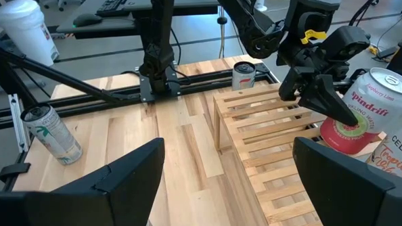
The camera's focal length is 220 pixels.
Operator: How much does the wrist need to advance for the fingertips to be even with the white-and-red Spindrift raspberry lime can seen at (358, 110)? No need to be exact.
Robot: 17 centimetres
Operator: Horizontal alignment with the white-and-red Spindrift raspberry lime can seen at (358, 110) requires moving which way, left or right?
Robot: Right
